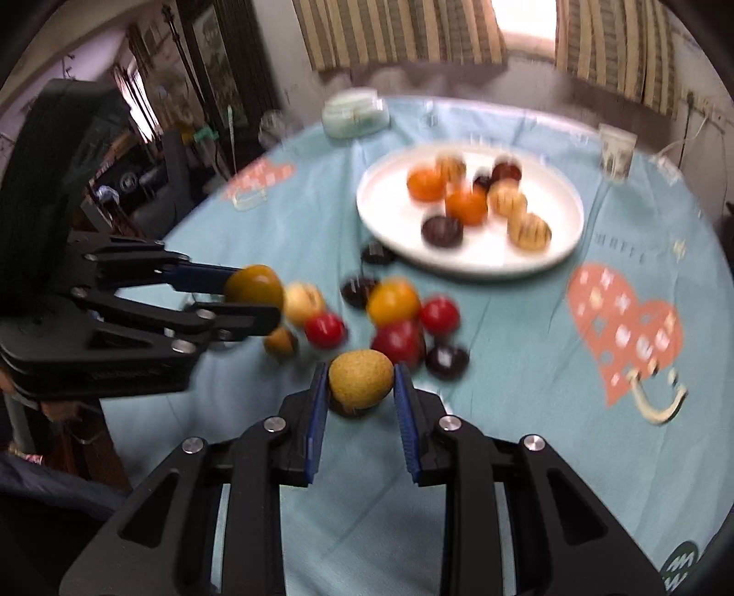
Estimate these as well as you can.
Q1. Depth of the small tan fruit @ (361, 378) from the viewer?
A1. The depth is 10.6cm.

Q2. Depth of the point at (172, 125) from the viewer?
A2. The depth is 169.6cm.

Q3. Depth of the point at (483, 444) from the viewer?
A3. The depth is 6.3cm.

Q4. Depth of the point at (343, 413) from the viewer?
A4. The depth is 19.3cm.

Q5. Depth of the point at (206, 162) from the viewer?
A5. The depth is 234.6cm.

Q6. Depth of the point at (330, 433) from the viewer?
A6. The depth is 18.6cm.

